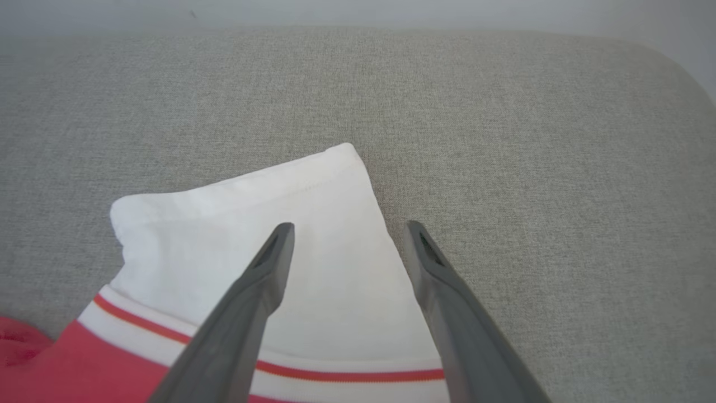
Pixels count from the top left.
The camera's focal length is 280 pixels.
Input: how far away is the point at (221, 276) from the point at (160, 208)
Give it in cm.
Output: 5.2 centimeters
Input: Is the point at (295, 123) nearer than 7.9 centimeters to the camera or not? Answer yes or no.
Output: no
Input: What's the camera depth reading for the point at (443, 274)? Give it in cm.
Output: 8.2 centimeters
